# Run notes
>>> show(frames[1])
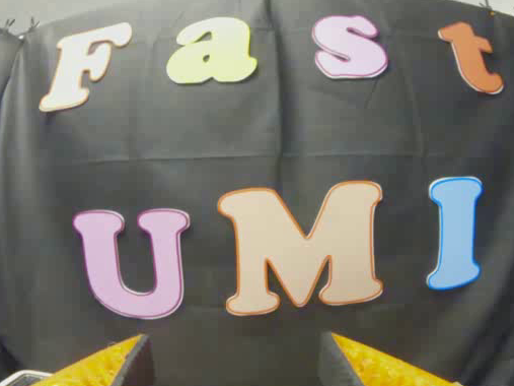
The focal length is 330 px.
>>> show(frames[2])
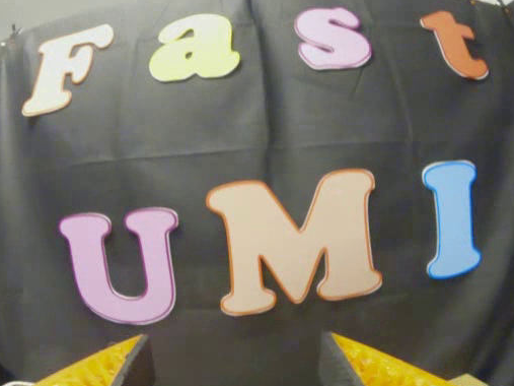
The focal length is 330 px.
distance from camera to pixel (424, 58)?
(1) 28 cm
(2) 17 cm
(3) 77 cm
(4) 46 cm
3
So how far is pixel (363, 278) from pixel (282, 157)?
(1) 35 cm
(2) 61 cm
1
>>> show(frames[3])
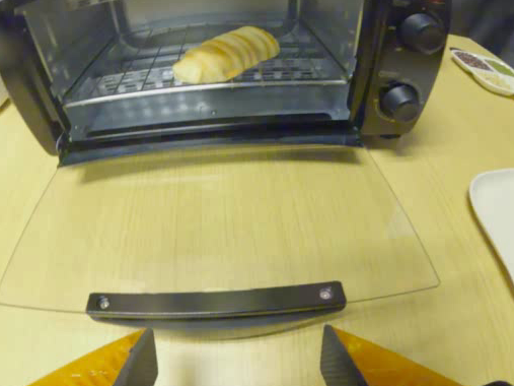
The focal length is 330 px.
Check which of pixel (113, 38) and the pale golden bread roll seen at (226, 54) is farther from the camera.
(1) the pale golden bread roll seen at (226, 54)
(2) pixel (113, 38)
2
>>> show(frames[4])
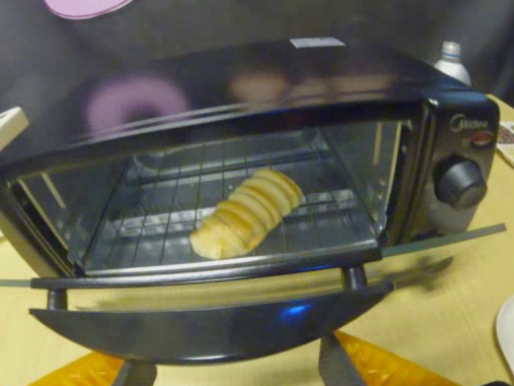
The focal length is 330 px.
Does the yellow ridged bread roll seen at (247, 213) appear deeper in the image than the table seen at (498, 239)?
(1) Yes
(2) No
2
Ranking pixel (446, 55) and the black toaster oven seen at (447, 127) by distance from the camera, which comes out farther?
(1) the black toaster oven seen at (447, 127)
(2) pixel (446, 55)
2
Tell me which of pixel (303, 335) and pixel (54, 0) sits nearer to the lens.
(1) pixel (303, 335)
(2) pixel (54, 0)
1
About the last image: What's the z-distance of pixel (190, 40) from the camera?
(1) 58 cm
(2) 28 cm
1
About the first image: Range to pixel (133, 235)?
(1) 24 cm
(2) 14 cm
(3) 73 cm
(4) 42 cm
3
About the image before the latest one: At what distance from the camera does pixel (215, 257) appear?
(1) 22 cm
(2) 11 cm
1
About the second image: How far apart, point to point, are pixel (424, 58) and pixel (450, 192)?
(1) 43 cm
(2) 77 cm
1
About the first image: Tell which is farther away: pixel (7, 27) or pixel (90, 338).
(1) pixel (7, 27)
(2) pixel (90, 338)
1
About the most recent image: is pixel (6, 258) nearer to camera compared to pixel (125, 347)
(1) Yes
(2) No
2
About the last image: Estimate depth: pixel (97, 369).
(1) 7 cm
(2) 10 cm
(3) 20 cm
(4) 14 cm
2
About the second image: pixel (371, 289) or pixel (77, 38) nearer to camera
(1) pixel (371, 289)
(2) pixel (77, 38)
1
